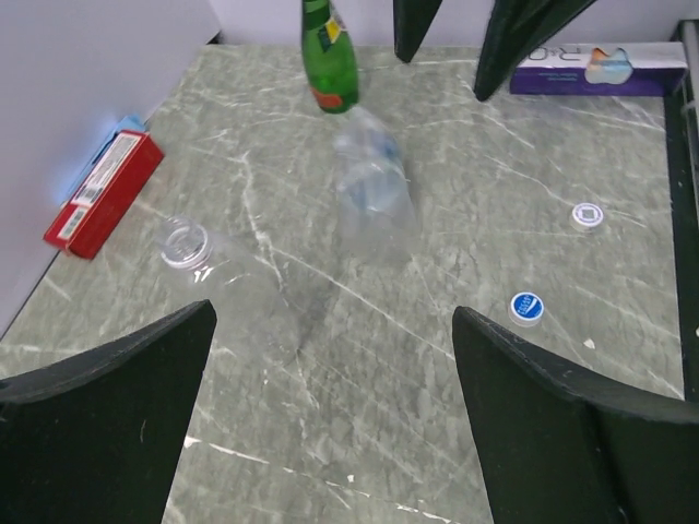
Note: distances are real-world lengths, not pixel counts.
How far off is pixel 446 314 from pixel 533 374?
34.2 cm

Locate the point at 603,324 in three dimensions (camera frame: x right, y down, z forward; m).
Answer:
(0.236, 0.055, 0.391)

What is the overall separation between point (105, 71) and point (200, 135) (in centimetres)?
15.0

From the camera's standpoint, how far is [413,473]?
35.9cm

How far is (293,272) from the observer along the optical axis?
481 millimetres

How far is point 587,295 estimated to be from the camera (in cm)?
40.7

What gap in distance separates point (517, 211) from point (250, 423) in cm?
35.4

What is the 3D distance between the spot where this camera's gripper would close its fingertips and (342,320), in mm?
294

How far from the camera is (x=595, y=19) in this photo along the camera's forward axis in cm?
58.6

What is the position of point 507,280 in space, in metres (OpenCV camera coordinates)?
(0.160, 0.015, 0.430)

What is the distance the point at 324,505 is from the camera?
0.359m

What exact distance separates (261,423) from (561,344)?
288 millimetres

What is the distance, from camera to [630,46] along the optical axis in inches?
20.00

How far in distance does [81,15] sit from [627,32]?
0.735 m

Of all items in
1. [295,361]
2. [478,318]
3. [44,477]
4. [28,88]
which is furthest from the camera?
[28,88]

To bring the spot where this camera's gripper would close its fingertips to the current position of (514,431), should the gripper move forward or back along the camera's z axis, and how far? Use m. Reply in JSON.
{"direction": "back", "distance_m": 0.055}

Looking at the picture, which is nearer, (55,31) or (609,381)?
(609,381)

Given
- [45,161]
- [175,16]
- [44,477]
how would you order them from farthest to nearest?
1. [175,16]
2. [45,161]
3. [44,477]

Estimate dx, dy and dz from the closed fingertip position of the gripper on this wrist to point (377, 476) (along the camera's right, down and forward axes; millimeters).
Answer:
(31, 163, 213)

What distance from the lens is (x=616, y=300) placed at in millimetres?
400

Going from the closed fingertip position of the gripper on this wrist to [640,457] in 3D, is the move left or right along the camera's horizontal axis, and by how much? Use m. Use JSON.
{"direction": "right", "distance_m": 0.043}

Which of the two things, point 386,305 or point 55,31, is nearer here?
point 386,305

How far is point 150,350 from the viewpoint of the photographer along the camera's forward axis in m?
0.103

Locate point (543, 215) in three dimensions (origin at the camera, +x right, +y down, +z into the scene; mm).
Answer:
(210, -53, 459)

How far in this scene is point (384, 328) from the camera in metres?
0.428

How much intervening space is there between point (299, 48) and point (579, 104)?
42.9 cm

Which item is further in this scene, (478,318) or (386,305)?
(386,305)
